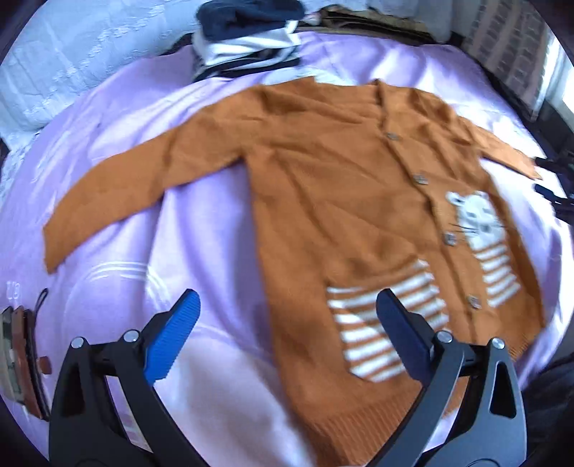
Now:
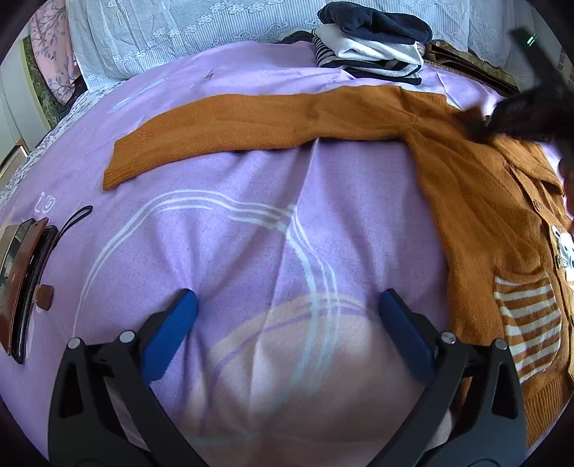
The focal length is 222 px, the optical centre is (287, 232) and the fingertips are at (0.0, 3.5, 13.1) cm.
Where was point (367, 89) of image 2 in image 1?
[224, 103]
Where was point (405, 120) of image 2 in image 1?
[255, 131]
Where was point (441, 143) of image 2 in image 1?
[288, 149]
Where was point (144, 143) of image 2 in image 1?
[61, 226]
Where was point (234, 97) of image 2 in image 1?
[111, 160]
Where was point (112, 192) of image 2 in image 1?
[55, 274]
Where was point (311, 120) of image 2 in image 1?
[165, 169]
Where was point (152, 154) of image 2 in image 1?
[68, 239]
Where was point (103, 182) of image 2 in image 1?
[46, 267]
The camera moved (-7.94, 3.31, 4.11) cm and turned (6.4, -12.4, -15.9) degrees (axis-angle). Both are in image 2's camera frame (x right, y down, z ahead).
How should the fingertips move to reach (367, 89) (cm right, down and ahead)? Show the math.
In image 1: (224, 103)
Lens distortion: too large to triangulate
Depth: about 21.8 cm
Right of the camera: about 9.9 cm
Down from the camera: about -17.5 cm
Offset = (right, down, depth) - fingertips = (9.9, -17.5, 21.8) - (0.0, 3.5, 13.1) = (9.9, -21.0, 8.7) cm
Would the fingertips close on that exact spot? no
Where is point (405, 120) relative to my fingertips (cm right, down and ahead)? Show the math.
In image 1: (255, 131)
Lens distortion: too large to triangulate
Depth: about 18.0 cm
Right of the camera: about 12.0 cm
Down from the camera: about -11.3 cm
Offset = (right, down, depth) - fingertips = (12.0, -11.3, 18.0) - (0.0, 3.5, 13.1) = (12.0, -14.8, 4.9) cm
Would the fingertips close on that exact spot? no
